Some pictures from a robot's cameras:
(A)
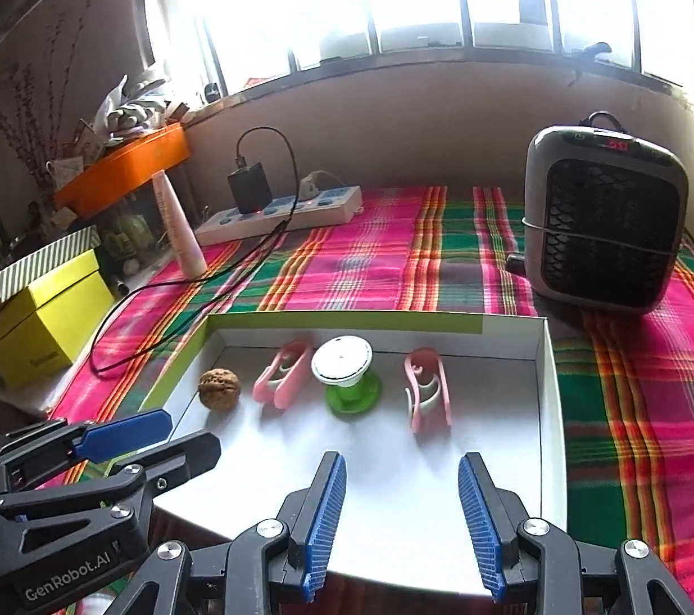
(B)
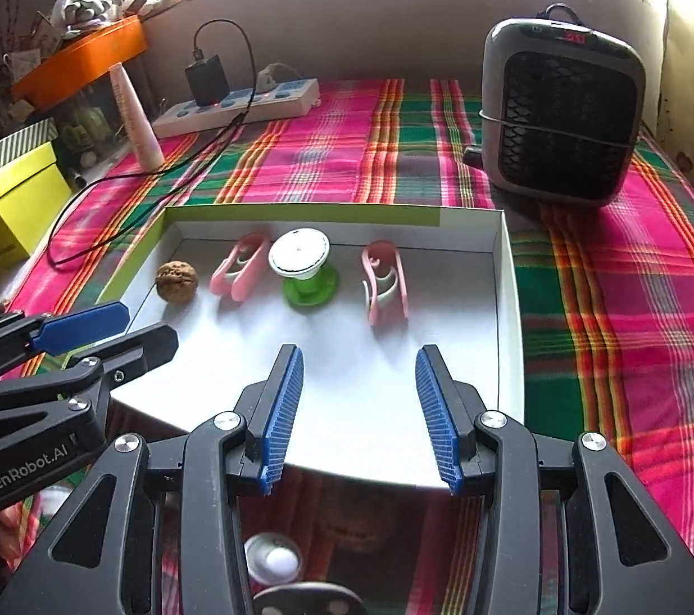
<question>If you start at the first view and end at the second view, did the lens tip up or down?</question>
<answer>down</answer>
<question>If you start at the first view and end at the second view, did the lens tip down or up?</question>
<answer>down</answer>
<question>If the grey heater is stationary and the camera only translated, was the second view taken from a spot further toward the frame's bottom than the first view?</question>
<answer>yes</answer>
